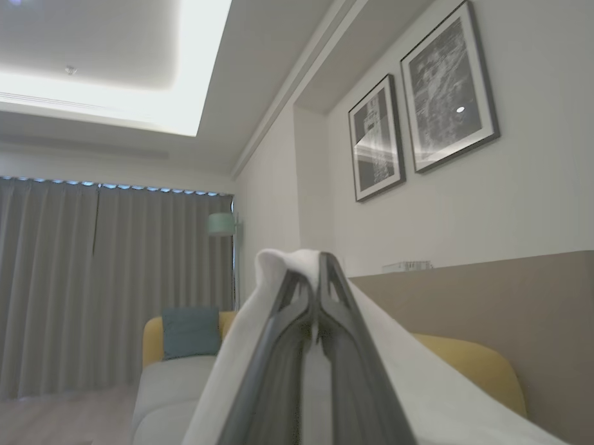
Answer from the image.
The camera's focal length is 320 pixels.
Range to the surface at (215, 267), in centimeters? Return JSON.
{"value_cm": 378.6}

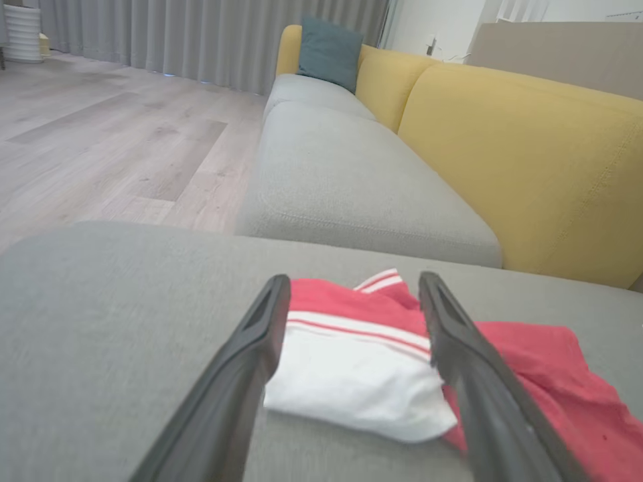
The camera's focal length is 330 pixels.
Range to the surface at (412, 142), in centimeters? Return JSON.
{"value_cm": 138.0}

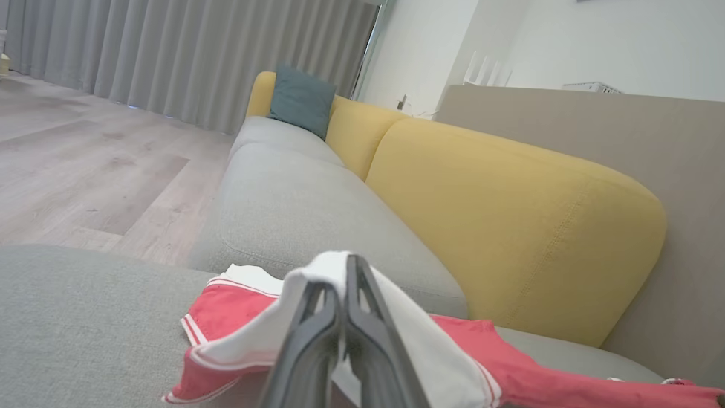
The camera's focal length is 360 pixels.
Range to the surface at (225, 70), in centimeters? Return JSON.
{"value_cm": 344.1}

